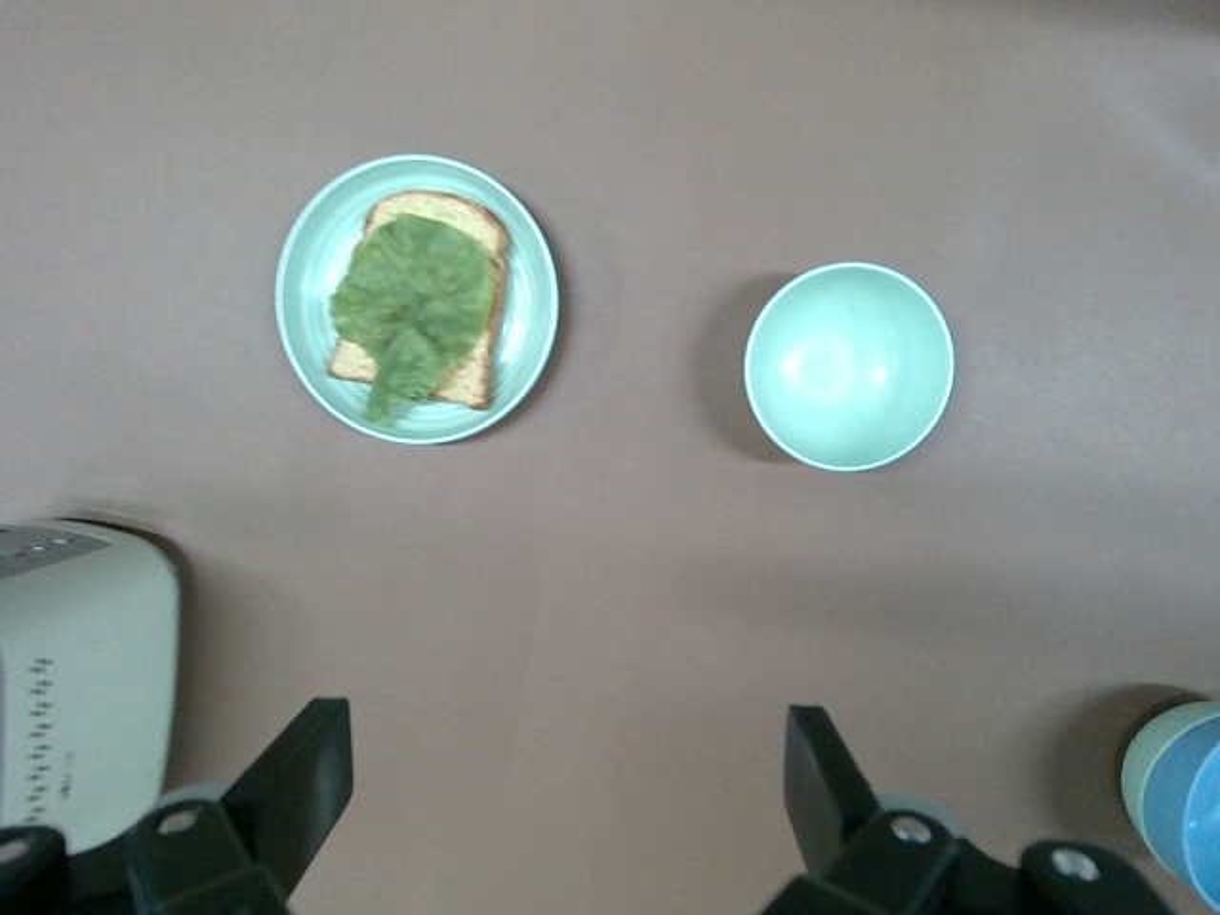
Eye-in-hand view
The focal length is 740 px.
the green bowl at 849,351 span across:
134 millimetres
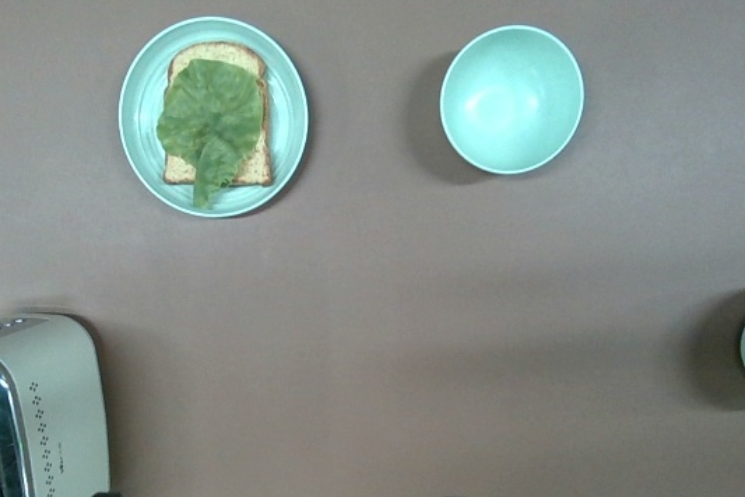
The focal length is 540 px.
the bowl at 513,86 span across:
135 millimetres
